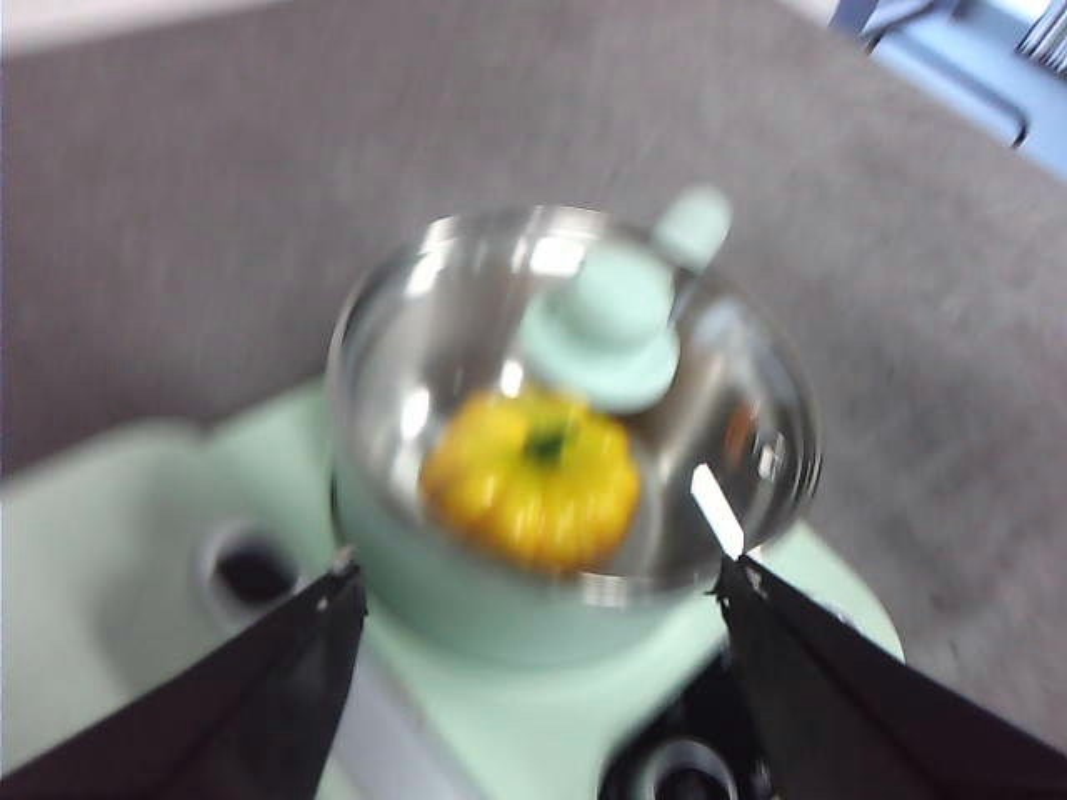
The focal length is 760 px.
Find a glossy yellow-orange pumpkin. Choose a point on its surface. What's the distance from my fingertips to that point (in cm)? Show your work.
Where the fingertips would meet: pixel (552, 582), depth ≈ 12.3 cm
Glossy yellow-orange pumpkin: pixel (530, 477), depth ≈ 24.4 cm
Forward = object depth − fingertip depth = 24.4 − 12.3 = 12.1 cm
Right of the fingertips ≈ -0.6 cm
Down from the fingertips ≈ -0.5 cm
Straight-line distance = √(forward² + right² + down²) = √(12.1² + (-0.6)² + (-0.5)²) = 12.1 cm
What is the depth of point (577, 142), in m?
0.570
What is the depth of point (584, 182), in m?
0.543
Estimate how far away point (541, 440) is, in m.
0.248
